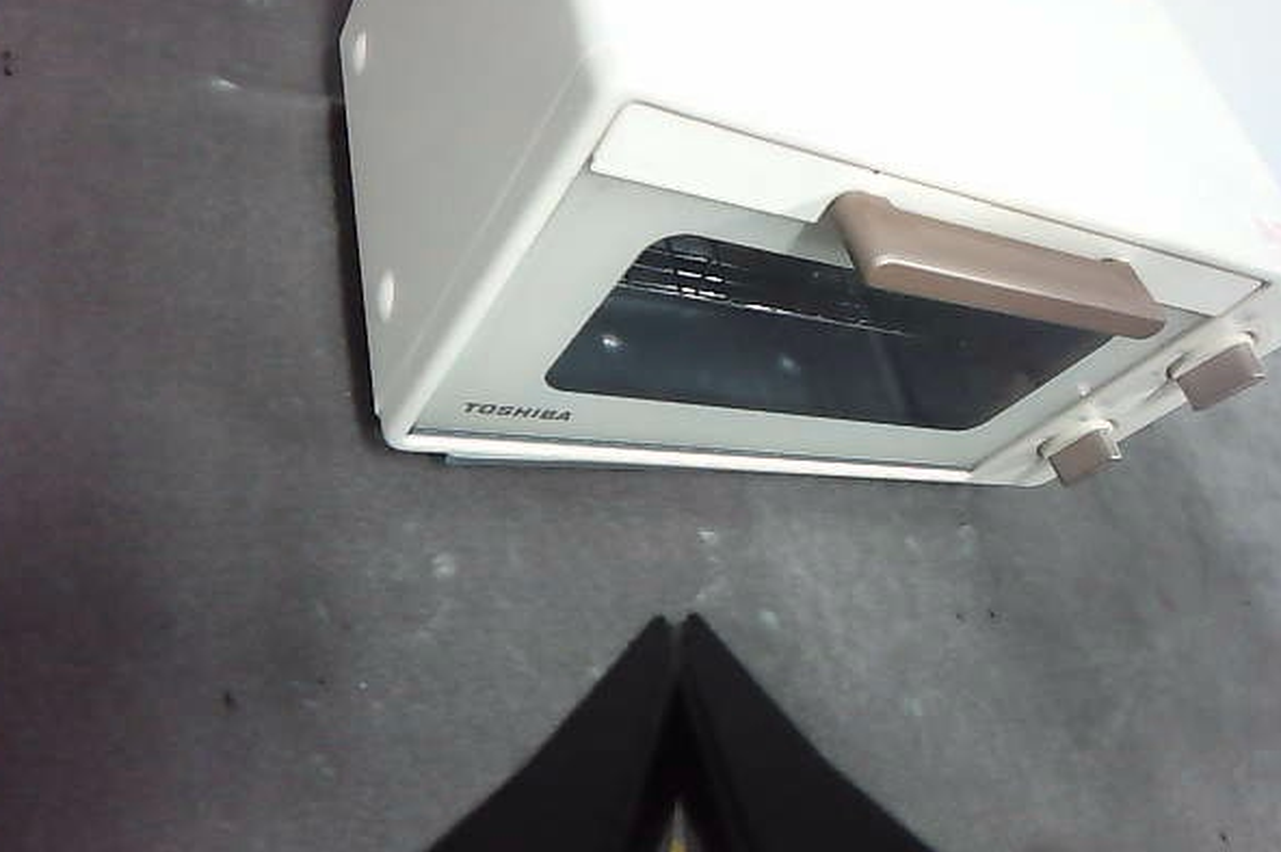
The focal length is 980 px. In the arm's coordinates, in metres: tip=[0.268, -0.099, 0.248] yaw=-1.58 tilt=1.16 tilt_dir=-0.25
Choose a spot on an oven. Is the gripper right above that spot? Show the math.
Oven: pixel (838, 165)
Spot straight below the gripper: below the picture
Offset right in the picture ≈ 0.056 m
Offset up in the picture ≈ 0.165 m
Picture right, in the arm's axes = (cos(yaw), sin(yaw)) = (cos(-1.58), sin(-1.58)) = (-0.009, -1.000)
Picture up, in the arm's axes = (-sin(yaw), cos(yaw)) = (1.000, -0.009)
Move = offset right × picture right + offset up × picture up = 0.056 × (-0.009, -1.000) + 0.165 × (1.000, -0.009) = (0.164, -0.057) m
Goal = tip + move = (0.268, -0.099) + (0.164, -0.057) = (0.432, -0.156) m
Length of the move = √(0.164² + (-0.057)²) = 0.174 m
Lined up (within 0.02 m)? 0.174 ≥ 0.02, so no
